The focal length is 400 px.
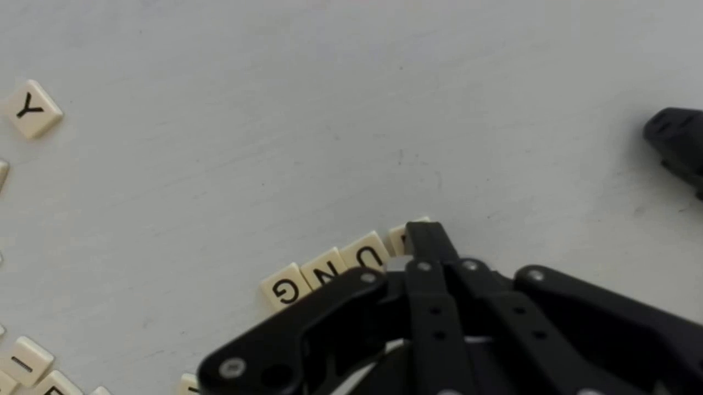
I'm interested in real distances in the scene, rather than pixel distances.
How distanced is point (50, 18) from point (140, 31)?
0.04m

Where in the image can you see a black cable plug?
(681, 140)

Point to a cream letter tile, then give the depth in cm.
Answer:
(397, 240), 18.0 cm

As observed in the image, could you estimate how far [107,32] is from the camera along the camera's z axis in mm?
171

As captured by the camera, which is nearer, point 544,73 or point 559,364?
point 559,364

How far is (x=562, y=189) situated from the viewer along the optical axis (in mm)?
175

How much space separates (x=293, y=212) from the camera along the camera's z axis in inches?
7.09

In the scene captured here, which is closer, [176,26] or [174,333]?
[176,26]

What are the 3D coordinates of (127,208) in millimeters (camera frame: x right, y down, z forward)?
(-102, 4, 182)

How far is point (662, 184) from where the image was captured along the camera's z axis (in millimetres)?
173

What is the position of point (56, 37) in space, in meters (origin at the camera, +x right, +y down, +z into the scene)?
(-0.126, -0.069, 0.171)

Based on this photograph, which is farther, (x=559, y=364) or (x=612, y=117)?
(x=612, y=117)

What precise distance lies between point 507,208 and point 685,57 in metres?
0.09

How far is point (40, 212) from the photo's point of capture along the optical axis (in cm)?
18.3

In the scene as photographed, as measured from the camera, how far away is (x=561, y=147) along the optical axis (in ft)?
0.57

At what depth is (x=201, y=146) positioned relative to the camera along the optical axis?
0.18 metres

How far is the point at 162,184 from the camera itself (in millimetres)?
180

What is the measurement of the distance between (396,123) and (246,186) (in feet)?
0.23

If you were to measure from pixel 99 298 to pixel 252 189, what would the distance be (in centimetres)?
9.0
